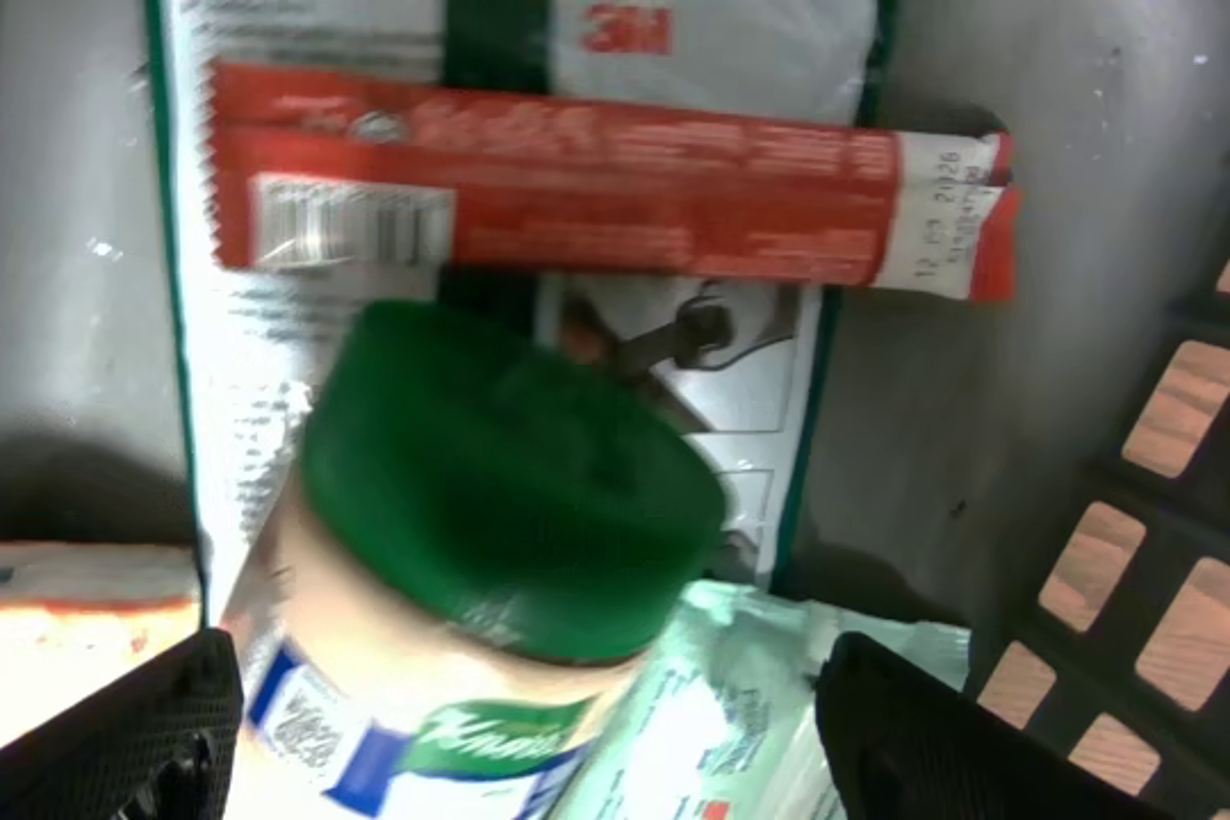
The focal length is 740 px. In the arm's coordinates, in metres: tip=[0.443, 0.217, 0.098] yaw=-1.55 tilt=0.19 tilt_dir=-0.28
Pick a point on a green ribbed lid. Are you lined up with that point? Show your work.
Green ribbed lid: pixel (515, 497)
Going straight down, the gripper lands at: (517, 670)
Error right in the picture ≈ -0.001 m
Error up in the picture ≈ 0.023 m
Picture right, in the arm's axes = (cos(yaw), sin(yaw)) = (cos(-1.55), sin(-1.55)) = (0.021, -1.000)
Picture up, in the arm's axes = (-sin(yaw), cos(yaw)) = (1.000, 0.021)
Move = error right × picture right + error up × picture up = -0.001 × (0.021, -1.000) + 0.023 × (1.000, 0.021) = (0.023, 0.001) m
Target = tip + move = (0.443, 0.217) + (0.023, 0.001) = (0.466, 0.218) m
Distance to move = √(0.023² + 0.001²) = 0.023 m
Lined up (within 0.02 m)? 0.023 ≥ 0.02, so no
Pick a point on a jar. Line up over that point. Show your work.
Jar: pixel (486, 543)
Going straight down, the gripper lands at: (517, 670)
Error right in the picture ≈ -0.004 m
Error up in the picture ≈ 0.018 m
Picture right, in the arm's axes = (cos(yaw), sin(yaw)) = (cos(-1.55), sin(-1.55)) = (0.021, -1.000)
Picture up, in the arm's axes = (-sin(yaw), cos(yaw)) = (1.000, 0.021)
Move = error right × picture right + error up × picture up = -0.004 × (0.021, -1.000) + 0.018 × (1.000, 0.021) = (0.018, 0.004) m
Target = tip + move = (0.443, 0.217) + (0.018, 0.004) = (0.461, 0.221) m
Distance to move = √(0.018² + 0.004²) = 0.018 m
Lined up before moving (within 0.02 m)? 0.018 < 0.02, so yes
